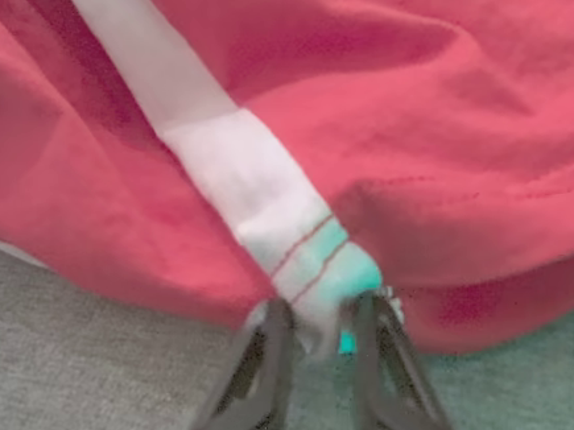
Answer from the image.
Q1. Say the depth of the garment seen at (523, 3). Measure in centimeters. Just the number.
A1. 13.6

Q2. What depth would a depth sensor at the camera report for the spot at (325, 78) (centimeters)? Just the number.
A2. 13.4

Q3. If I'm looking through this camera, how far away is the spot at (414, 243) (centimeters)? Just the number.
A3. 10.2

Q4. How much further from the camera does the spot at (8, 13) appear to be than the spot at (239, 268) (centimeters)? Just the number.
A4. 4.1

